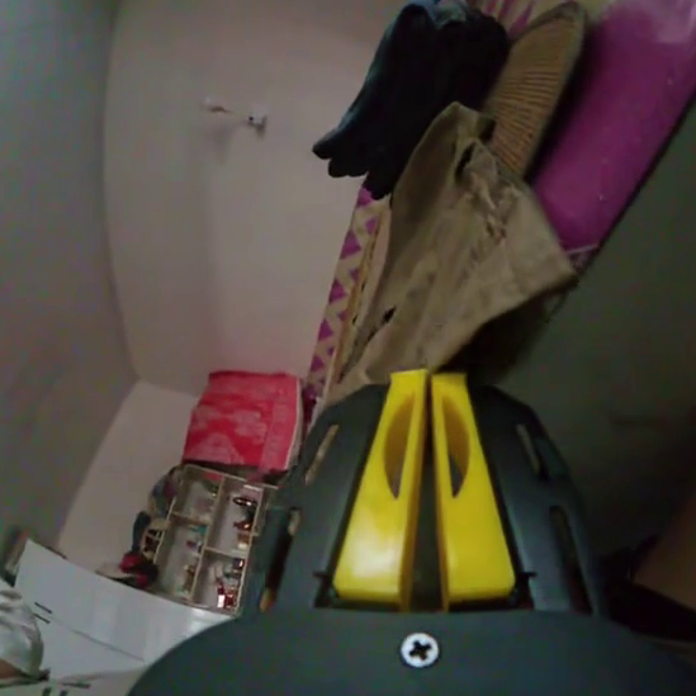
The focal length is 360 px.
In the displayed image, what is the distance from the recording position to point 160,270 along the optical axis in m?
3.68

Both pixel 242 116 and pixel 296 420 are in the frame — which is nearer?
pixel 242 116

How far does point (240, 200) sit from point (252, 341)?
5.309ft

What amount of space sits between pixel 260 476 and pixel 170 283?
2313 millimetres

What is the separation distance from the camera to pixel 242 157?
280.7 cm

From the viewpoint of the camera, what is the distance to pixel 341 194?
2827 mm

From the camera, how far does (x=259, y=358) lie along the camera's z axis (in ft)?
13.99

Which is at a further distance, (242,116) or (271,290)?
(271,290)

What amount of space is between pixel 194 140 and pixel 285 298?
1.73m

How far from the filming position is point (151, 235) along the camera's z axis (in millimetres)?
3417

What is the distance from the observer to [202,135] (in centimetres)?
273.1

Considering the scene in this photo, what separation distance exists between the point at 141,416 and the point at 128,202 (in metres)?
2.72

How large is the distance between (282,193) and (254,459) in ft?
8.71

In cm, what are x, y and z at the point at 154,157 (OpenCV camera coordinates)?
(-186.4, -174.6, 290.2)

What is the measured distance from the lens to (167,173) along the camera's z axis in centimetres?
298.3

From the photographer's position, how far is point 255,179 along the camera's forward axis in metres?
2.91

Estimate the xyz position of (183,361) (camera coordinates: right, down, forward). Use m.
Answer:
(-2.177, 0.153, 4.556)

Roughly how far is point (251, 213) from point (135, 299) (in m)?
2.00

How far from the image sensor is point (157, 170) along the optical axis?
297.5cm

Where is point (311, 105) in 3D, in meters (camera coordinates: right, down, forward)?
(-0.353, -1.835, 2.441)

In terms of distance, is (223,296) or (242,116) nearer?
(242,116)
